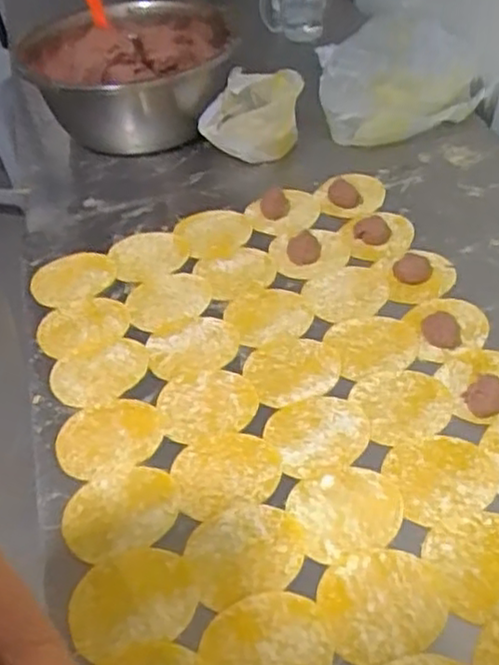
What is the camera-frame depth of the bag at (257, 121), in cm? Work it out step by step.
Opposite edges: (198, 120), (296, 120)
Physical size across the line of sight ~ 12.8 cm
Size in pixels = 296 - 198 = 98 px
Focal length ~ 710 px
Depth = focal length * physical size / size in pixels = 710 * 12.8 / 98 = 92.7 cm
